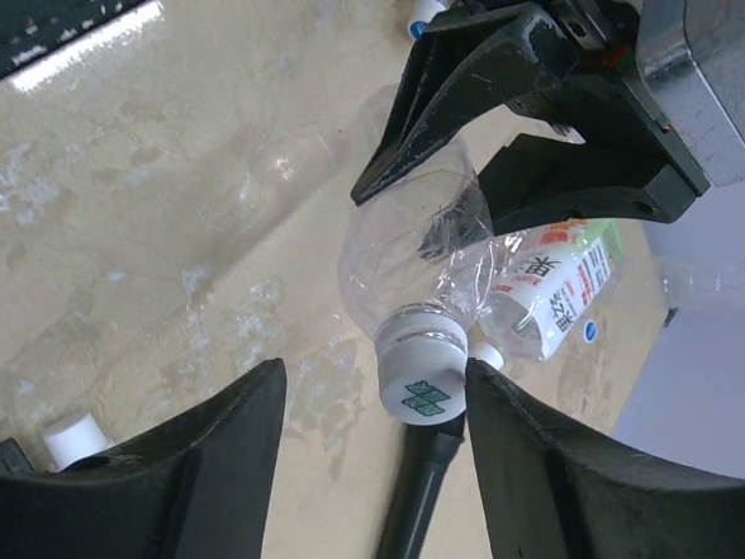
Q: Gripper tips nearest to the white cap at (74, 437) or the bottle at (417, 254)?
A: bottle
